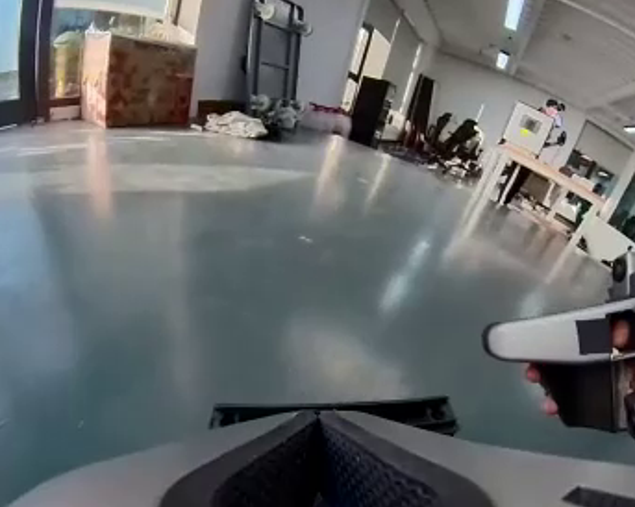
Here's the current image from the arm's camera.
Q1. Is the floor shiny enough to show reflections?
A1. Yes, the floor is glossy and reflects light.

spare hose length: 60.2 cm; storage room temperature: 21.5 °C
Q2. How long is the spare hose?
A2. 60.2 cm

Q3. Depth estimate for the point at pixel column 273, row 36, please. Tell me briefly.
A3. 76.9 inches, roughly.

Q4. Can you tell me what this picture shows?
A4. It shows a bright indoor room with a shiny grey-green floor, seen from low down past a gripper, with a large box, equipment along the wall and a table in the background.

